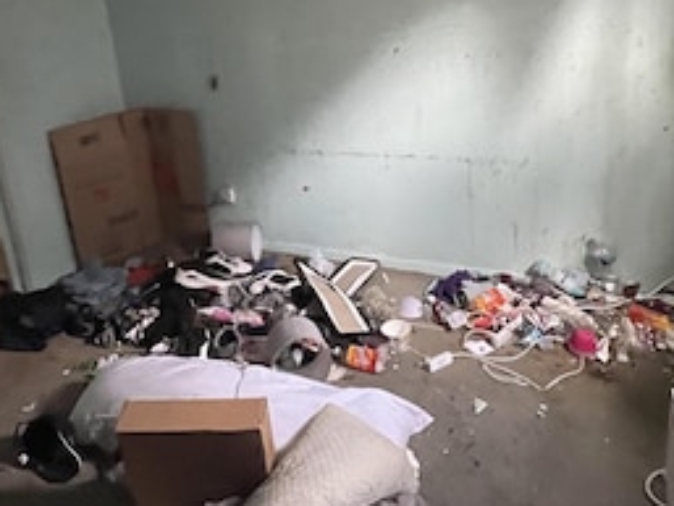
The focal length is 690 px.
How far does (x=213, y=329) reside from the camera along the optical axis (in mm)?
3031

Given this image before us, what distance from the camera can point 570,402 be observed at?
2.61m

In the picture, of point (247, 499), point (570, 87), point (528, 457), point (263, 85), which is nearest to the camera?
point (247, 499)

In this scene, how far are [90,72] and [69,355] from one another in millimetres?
1565

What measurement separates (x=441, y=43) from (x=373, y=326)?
1.27 meters

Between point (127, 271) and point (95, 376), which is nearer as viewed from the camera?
point (95, 376)

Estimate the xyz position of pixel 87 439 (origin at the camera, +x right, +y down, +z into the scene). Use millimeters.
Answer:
(-878, 634, 2506)

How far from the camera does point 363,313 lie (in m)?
3.14

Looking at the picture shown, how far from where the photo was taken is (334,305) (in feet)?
10.0

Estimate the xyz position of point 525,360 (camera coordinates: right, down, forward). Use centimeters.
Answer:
(74, 40, 287)

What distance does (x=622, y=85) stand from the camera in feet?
9.00

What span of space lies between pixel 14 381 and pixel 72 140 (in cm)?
129

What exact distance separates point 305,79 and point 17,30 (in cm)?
149

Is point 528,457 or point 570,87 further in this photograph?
point 570,87

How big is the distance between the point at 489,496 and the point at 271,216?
201 centimetres

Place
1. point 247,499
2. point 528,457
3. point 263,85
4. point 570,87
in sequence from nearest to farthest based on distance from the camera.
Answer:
point 247,499 < point 528,457 < point 570,87 < point 263,85

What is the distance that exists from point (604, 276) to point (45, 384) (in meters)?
2.44

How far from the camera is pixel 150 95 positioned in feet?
12.5

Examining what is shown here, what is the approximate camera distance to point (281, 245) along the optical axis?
12.7 ft

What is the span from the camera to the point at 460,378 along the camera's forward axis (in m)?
2.79

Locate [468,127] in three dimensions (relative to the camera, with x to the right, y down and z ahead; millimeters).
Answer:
(587, -584, 3100)

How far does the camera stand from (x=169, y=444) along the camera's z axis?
209cm

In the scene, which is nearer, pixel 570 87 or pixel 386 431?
pixel 386 431
